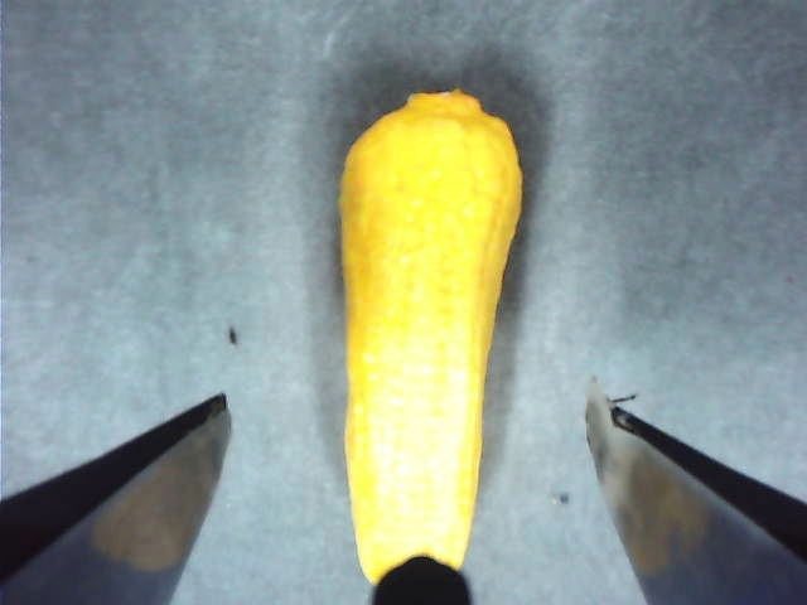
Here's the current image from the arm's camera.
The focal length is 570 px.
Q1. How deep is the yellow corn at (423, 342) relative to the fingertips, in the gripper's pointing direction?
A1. approx. 24 millimetres

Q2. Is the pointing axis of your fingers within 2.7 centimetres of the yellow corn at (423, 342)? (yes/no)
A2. yes

